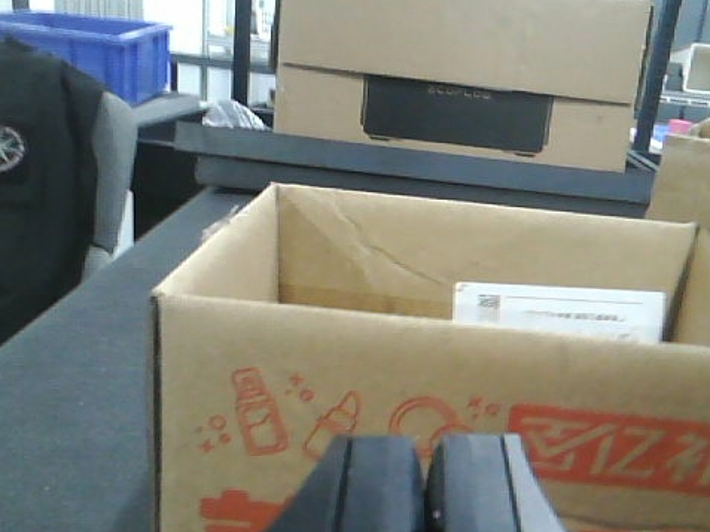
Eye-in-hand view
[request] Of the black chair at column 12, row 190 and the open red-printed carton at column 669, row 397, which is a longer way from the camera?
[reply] The black chair.
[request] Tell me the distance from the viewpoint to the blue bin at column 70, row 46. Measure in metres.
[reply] About 1.276 metres.
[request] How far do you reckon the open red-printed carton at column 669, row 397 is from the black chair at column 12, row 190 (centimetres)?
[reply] About 95.8 centimetres.
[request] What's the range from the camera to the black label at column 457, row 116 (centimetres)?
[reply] About 93.5 centimetres.
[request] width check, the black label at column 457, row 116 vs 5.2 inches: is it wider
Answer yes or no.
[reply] No.
